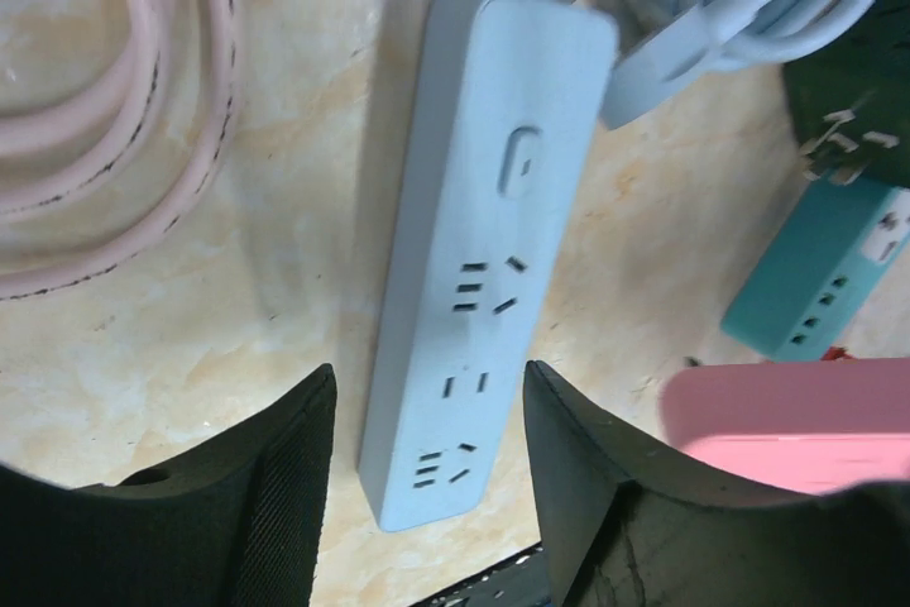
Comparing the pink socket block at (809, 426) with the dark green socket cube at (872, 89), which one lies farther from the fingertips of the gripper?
the dark green socket cube
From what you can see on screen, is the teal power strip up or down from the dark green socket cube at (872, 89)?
down
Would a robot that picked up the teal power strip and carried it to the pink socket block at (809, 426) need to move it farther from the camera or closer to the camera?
closer
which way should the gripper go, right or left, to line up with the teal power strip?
right
